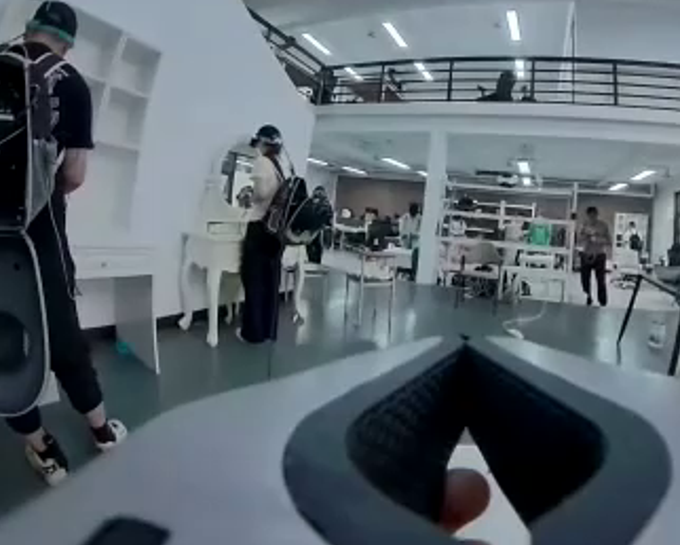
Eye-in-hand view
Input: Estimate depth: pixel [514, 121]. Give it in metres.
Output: About 3.86 metres
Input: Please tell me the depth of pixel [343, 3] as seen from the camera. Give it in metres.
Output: About 5.56 metres
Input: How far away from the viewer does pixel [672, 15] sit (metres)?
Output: About 2.15 metres
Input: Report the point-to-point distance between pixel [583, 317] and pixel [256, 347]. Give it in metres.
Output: About 3.71 metres
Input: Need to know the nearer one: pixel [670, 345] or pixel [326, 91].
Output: Pixel [670, 345]
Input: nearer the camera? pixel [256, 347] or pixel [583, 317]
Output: Pixel [256, 347]
